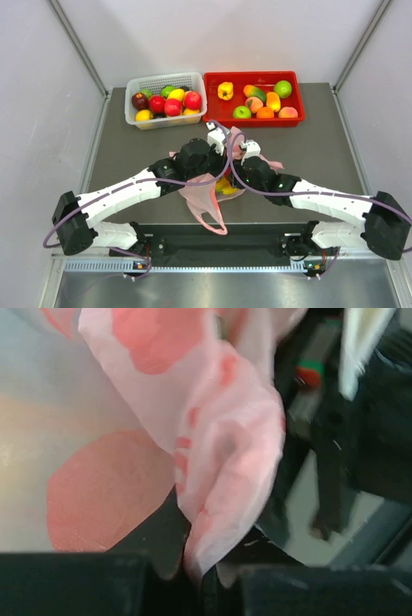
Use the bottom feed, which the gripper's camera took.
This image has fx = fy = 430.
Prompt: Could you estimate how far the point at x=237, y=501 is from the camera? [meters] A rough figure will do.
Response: Estimated at 0.10 m.

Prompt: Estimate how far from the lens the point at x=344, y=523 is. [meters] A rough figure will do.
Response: Approximately 0.18 m.

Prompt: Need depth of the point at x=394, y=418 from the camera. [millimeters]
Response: About 149 mm.

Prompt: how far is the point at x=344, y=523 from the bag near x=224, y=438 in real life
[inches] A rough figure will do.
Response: Looks like 4 in.

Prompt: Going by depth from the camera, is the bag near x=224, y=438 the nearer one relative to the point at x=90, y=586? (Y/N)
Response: N.

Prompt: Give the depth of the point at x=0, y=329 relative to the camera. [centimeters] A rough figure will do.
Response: Close to 26 cm.

